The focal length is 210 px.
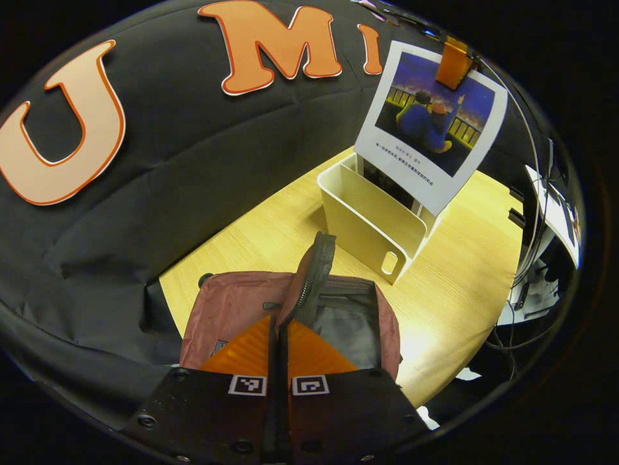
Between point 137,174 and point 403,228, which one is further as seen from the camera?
point 403,228

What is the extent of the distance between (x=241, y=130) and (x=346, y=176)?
25.8 cm

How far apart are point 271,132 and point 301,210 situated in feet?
0.871

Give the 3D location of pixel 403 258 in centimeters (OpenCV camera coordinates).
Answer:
(16.7, 5.0, 33.3)

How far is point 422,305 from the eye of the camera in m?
0.369

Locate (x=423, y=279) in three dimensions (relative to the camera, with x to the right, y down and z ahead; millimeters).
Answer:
(262, 114, 406)

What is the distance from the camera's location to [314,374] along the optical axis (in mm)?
75

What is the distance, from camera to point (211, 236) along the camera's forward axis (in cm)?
58.1

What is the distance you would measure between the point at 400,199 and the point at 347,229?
0.139m

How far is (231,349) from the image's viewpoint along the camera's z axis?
0.088m

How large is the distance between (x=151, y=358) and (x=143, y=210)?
0.411 m

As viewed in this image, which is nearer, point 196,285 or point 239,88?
point 239,88

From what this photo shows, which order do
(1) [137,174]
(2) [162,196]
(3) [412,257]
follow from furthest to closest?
(3) [412,257], (2) [162,196], (1) [137,174]

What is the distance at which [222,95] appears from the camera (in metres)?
0.276

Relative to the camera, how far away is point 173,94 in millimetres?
203

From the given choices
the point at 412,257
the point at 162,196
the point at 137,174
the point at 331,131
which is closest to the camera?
the point at 137,174

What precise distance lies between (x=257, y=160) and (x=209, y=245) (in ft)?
1.038

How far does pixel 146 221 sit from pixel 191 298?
0.259 meters

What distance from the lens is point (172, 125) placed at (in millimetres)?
249

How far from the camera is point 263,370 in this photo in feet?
0.245

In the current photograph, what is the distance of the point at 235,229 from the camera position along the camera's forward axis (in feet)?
1.946

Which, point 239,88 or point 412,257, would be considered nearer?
point 239,88

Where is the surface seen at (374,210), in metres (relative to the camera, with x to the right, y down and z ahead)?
(0.149, -0.055, 0.453)
